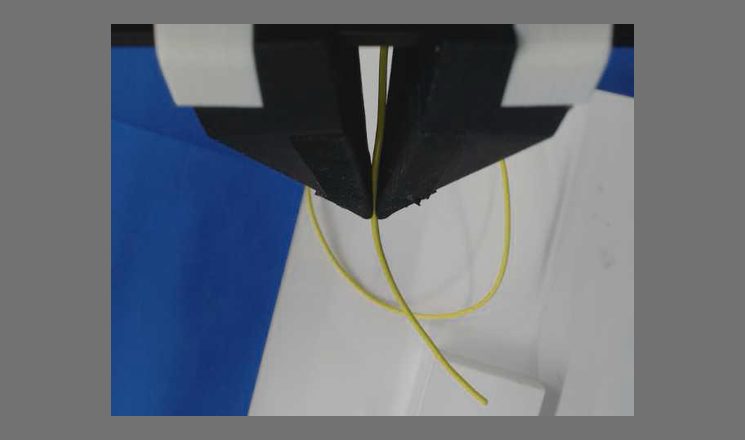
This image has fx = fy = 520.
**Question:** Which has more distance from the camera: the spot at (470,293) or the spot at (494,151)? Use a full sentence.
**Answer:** Of the spot at (494,151) and the spot at (470,293), the more distant from the viewpoint is the spot at (470,293).

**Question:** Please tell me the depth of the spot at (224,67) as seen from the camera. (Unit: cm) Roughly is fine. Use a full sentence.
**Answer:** The spot at (224,67) lies at roughly 6 cm from the camera.

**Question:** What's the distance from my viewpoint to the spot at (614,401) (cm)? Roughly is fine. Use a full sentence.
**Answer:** In camera coordinates, the spot at (614,401) has a depth of 26 cm.

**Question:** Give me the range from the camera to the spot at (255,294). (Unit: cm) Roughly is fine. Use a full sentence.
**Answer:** Looking through the camera, the spot at (255,294) is about 29 cm away.

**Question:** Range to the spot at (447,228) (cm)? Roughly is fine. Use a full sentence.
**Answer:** The camera is separated from the spot at (447,228) by 27 cm.

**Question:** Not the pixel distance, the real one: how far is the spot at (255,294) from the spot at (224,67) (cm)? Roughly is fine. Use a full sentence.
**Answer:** Taking depth into account, the spot at (255,294) and the spot at (224,67) are 24 cm apart.

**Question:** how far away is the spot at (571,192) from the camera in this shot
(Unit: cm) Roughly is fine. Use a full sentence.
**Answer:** From the viewpoint of this photo, the spot at (571,192) is 26 cm away.

